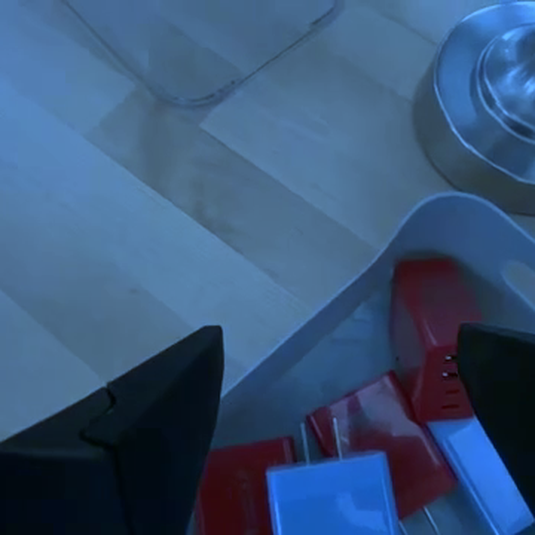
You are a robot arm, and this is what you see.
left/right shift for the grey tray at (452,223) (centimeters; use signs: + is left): -5
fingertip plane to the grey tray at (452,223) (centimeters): 9
